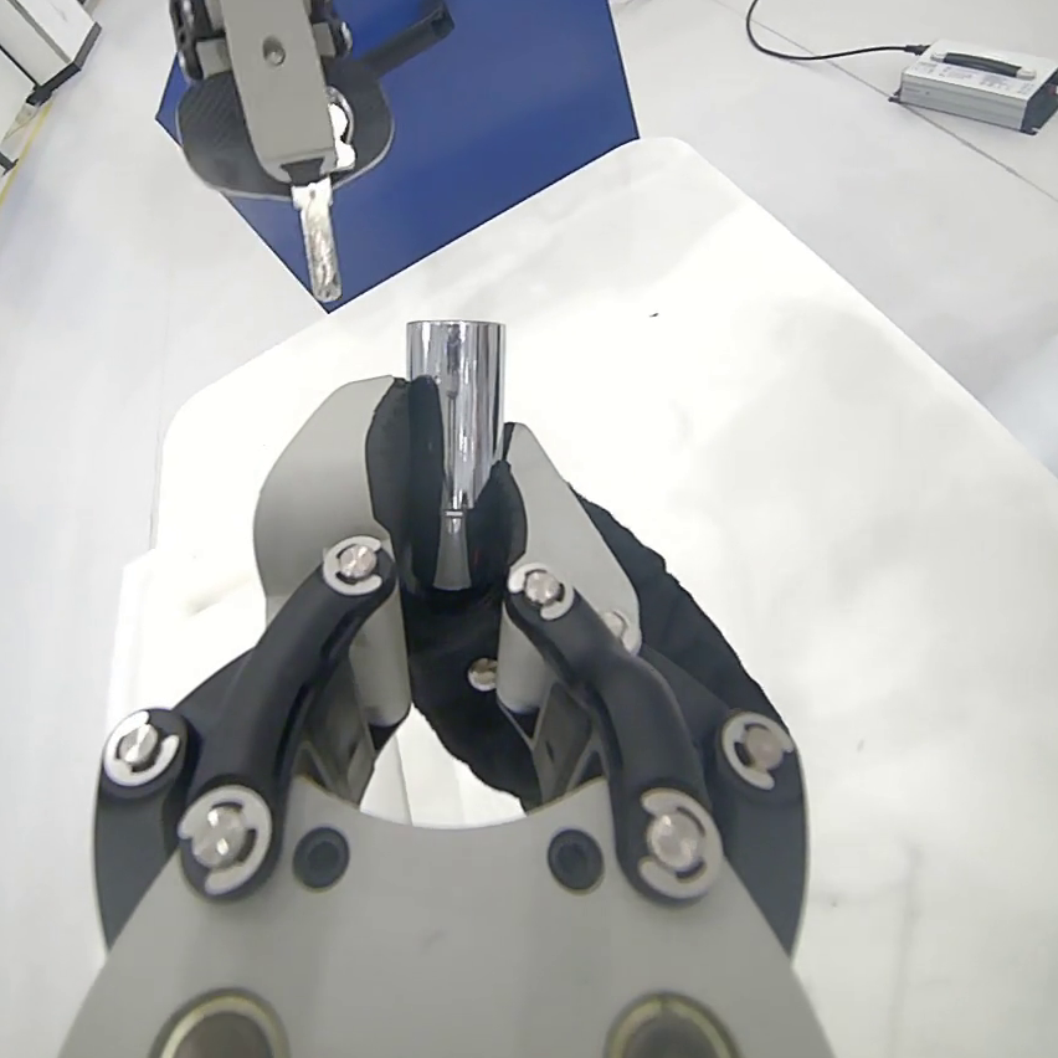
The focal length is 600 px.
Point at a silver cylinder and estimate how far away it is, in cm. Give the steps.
Pixel: (456, 354)
Edge pixels: (455, 321), (455, 589)
Span in the image = 589 - 321 = 268 px
True span ≈ 5.0 cm
Depth = focal length × true span / span in the image = 600 × 5.0 / 268 = 11.2 cm
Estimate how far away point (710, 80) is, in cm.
153.5
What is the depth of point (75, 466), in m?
1.853
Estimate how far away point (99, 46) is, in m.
5.399
